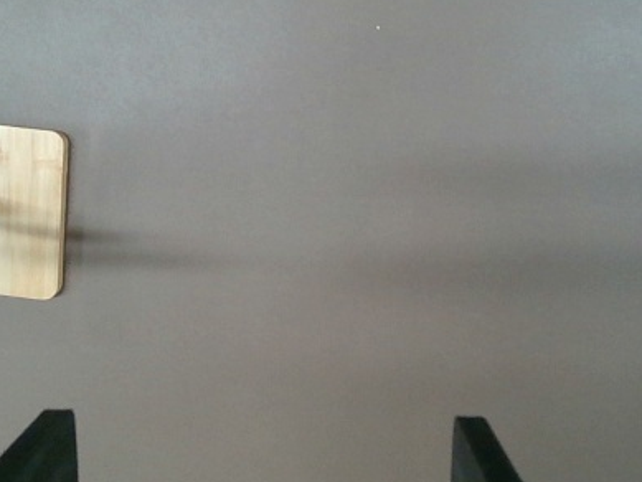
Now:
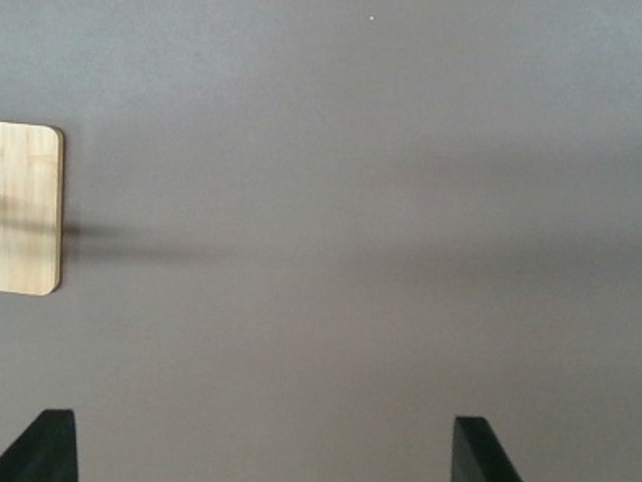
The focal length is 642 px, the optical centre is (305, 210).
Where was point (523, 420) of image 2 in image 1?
[524, 429]
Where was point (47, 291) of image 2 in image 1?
[49, 295]
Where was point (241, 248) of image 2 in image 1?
[244, 254]
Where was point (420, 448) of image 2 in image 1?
[420, 456]
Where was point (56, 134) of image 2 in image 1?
[62, 139]
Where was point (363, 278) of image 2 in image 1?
[366, 285]
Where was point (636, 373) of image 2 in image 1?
[637, 384]
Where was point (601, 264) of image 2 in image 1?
[604, 275]
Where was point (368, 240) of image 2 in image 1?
[371, 248]
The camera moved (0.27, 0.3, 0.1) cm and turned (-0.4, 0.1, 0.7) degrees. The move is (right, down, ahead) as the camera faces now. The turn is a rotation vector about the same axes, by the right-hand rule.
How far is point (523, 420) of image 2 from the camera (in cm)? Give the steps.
Match in image 1: (524, 429)
Lens distortion: small
Corrected for the turn = (524, 429) rotated by (0.4, -0.1, -0.7) degrees = (525, 421)
Parallax in x = 525 - 523 = 2 px, too small to triangulate
Depth ≈ 63.0 cm
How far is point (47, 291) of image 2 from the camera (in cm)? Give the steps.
Match in image 1: (49, 295)
Lens distortion: small
Corrected for the turn = (49, 295) rotated by (0.4, -0.1, -0.7) degrees = (49, 294)
Parallax in y = 294 - 291 = 3 px, too small to triangulate
Depth ≈ 60.5 cm
